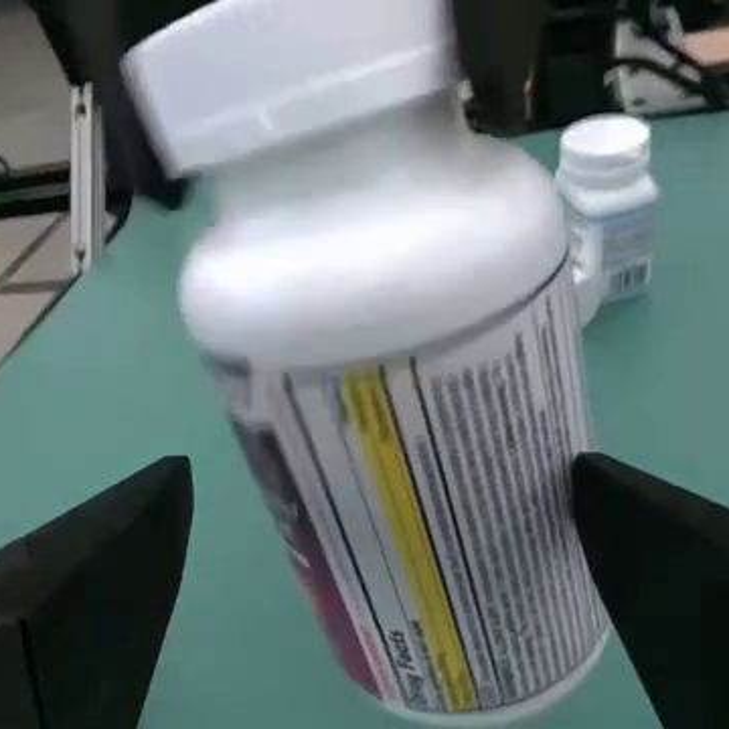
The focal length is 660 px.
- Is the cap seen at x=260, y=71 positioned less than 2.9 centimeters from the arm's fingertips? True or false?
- False
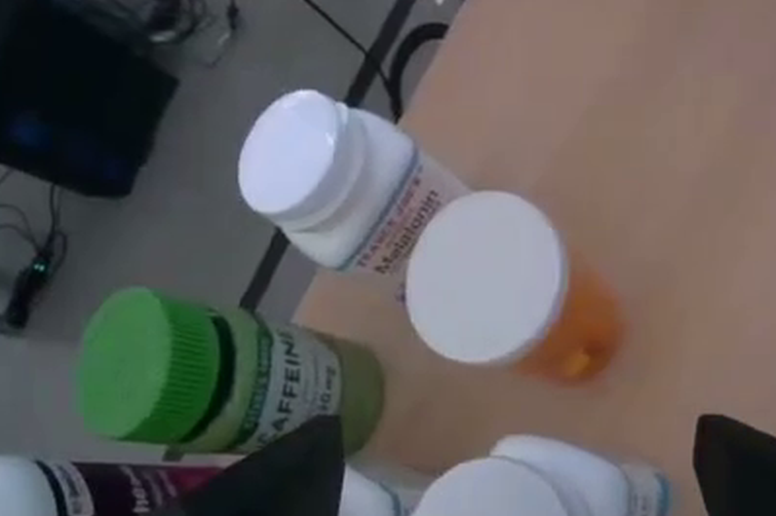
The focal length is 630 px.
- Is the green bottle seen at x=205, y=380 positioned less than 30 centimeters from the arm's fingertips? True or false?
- True
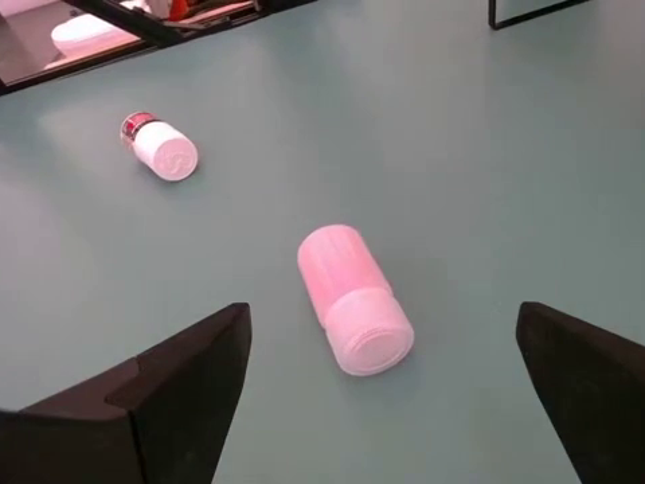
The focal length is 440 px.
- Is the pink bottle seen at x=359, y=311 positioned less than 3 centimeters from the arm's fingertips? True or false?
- False
